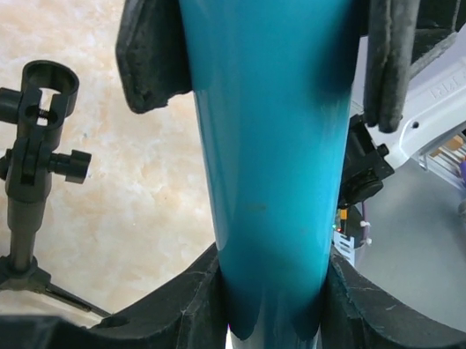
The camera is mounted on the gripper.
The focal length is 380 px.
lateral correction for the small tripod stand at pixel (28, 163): left
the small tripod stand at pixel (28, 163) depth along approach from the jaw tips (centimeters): 5.3
